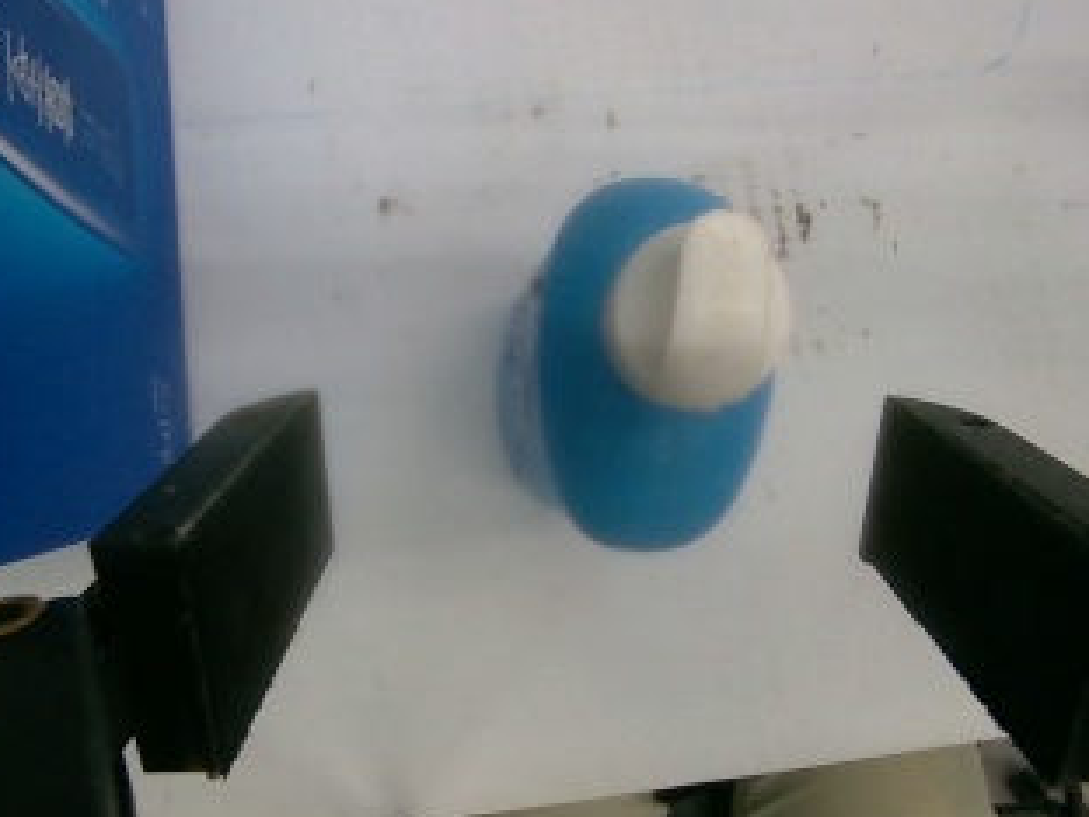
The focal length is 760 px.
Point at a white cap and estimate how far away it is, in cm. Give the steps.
Pixel: (699, 298)
Opposite edges: (607, 351), (783, 283)
Span in pixels = sqrt((783 - 607)**2 + (351 - 283)**2) = 189 px
True span ~ 3.2 cm
Distance from the camera = focal length * true span / span in pixels = 760 * 3.2 / 189 = 12.9 cm
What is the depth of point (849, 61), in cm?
33.6
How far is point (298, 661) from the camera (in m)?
0.310
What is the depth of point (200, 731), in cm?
7.5
